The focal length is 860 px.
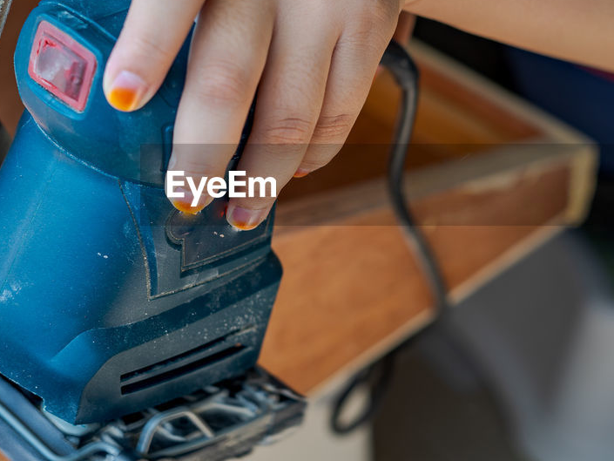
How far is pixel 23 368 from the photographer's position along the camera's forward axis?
0.39m

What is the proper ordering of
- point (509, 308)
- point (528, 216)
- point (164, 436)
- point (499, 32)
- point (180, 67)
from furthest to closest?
point (509, 308) → point (528, 216) → point (499, 32) → point (164, 436) → point (180, 67)

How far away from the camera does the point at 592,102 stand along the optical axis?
38.4 inches

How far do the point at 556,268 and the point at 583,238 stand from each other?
0.19 feet

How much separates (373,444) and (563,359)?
27 cm

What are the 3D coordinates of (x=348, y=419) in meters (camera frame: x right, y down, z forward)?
(0.04, 0.19, 0.87)

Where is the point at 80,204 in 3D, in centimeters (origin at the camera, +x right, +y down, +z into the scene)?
(-9, -1, 36)

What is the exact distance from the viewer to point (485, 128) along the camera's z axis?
0.89 m

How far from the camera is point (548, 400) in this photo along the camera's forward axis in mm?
1143

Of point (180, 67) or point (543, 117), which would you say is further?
point (543, 117)

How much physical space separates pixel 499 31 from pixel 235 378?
24 centimetres

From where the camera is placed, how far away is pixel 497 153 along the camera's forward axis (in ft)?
2.67

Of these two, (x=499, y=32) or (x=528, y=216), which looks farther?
(x=528, y=216)

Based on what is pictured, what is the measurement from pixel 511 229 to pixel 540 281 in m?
0.33

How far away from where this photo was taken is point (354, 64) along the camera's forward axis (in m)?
0.35

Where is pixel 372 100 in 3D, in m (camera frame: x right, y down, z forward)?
(0.07, -0.14, 0.93)

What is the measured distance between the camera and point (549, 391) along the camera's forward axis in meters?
1.14

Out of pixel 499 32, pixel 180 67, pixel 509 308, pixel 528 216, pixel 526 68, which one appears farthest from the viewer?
pixel 509 308

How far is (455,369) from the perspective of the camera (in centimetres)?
127

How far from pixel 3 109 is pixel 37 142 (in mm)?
163

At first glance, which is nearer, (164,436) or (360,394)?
(164,436)

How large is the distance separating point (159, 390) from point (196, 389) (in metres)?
0.03

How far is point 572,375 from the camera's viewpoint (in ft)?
3.58
